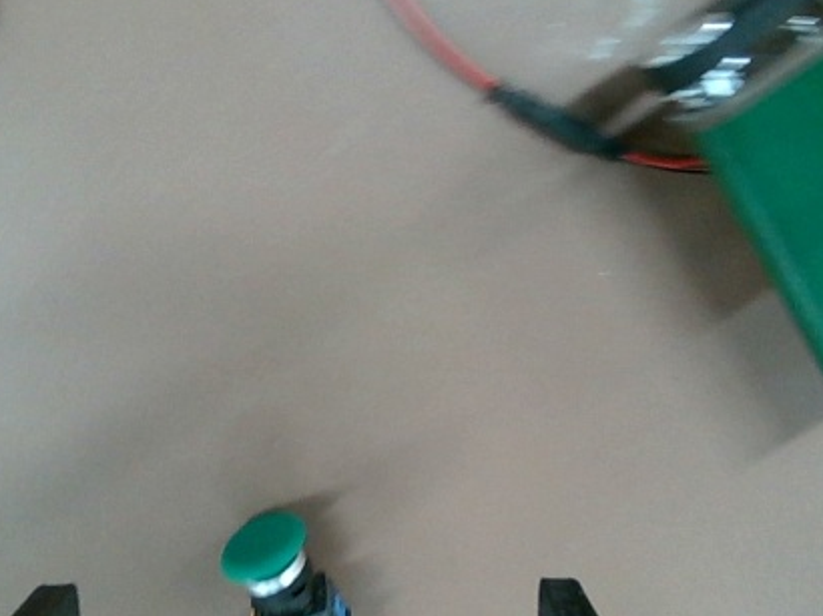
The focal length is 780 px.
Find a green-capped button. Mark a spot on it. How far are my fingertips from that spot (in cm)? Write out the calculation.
Where the fingertips would meet: at (314, 599), depth ≈ 16.4 cm
Green-capped button: at (265, 546), depth ≈ 32.7 cm
Ahead = object depth - fingertip depth = 32.7 - 16.4 = 16.3 cm
Right of the fingertips ≈ -3.1 cm
Down from the fingertips ≈ 3.9 cm
Total distance = √(ahead² + right² + down²) = √(16.3² + (-3.1)² + 3.9²) = 17.0 cm
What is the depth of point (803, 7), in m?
0.244
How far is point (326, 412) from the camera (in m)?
0.336
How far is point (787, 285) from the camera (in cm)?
26.7
